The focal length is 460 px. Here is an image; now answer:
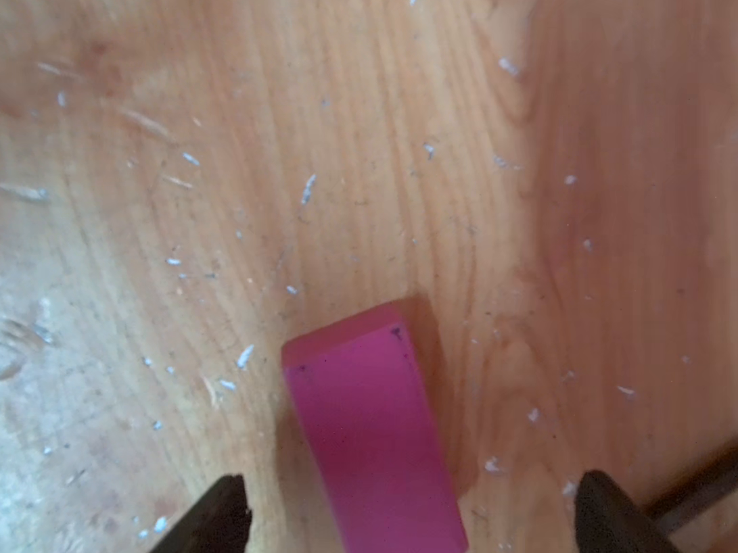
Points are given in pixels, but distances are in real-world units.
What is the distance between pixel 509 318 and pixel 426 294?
0.081ft

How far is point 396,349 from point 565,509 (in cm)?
8.2

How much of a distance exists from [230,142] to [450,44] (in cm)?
5.7

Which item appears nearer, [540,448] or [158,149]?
[158,149]

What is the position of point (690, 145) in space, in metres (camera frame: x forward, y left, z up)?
(0.122, -0.095, 0.036)

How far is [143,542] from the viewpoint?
0.118m

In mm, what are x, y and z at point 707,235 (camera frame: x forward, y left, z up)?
(129, -104, 12)

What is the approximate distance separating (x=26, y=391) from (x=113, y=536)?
3.8 cm

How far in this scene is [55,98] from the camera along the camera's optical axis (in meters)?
0.097

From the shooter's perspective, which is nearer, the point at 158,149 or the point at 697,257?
the point at 158,149

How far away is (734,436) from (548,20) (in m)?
0.140

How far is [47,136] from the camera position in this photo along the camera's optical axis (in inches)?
3.87

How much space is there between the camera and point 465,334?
12.2 cm

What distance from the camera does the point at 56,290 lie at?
10.4 cm

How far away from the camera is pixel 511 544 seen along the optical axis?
0.137 m

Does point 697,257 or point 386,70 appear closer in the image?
point 386,70

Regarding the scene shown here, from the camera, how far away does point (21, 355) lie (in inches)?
4.17

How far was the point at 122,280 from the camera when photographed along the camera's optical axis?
10.6 cm

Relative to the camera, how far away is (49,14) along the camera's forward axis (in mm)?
94

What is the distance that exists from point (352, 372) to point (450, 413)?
0.037m

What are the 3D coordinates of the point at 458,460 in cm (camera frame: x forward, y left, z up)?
(12.8, -2.5, -4.7)
